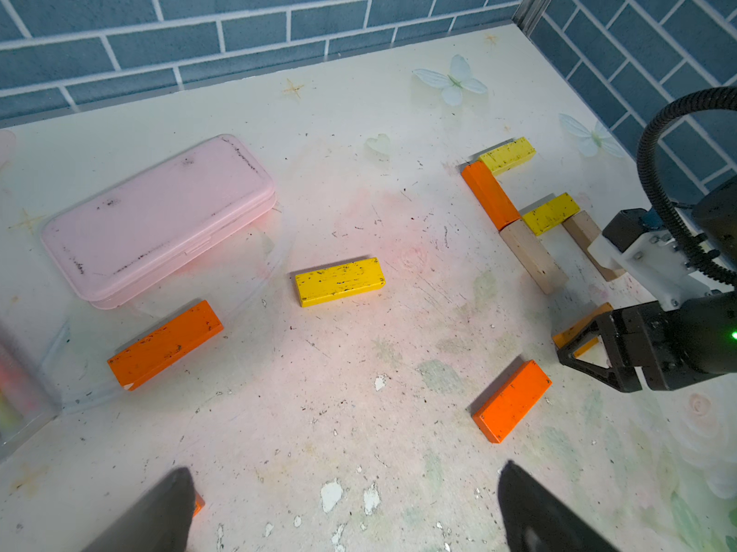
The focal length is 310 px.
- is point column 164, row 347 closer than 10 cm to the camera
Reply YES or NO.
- NO
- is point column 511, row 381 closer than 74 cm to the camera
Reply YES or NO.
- YES
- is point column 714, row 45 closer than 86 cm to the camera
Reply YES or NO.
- YES
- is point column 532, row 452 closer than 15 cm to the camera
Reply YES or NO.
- NO
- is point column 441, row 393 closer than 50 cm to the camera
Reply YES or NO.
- YES
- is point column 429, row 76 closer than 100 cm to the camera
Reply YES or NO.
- YES
